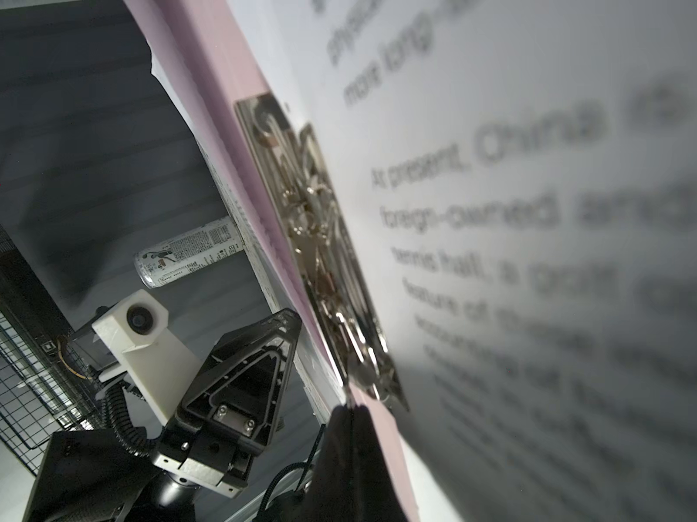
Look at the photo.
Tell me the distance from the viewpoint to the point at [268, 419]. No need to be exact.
21 centimetres.
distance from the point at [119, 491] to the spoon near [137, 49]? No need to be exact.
This photo doesn't show any spoon.
